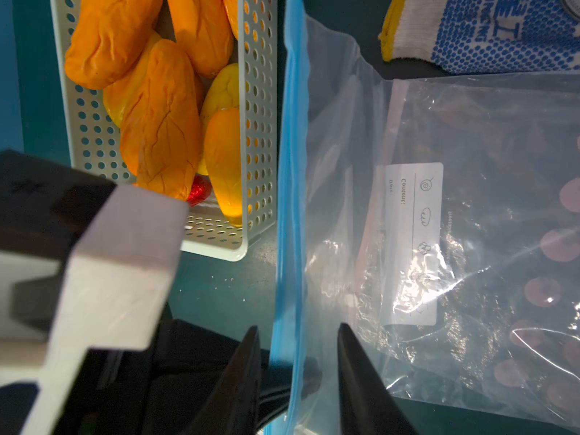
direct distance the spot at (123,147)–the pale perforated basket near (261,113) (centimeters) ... 16.2
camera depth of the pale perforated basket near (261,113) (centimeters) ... 23.1
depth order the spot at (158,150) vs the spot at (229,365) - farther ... spot at (158,150)
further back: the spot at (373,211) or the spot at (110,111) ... spot at (110,111)
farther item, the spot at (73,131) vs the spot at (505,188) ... spot at (73,131)
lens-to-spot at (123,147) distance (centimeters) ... 26.7
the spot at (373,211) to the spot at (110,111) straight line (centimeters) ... 32.3
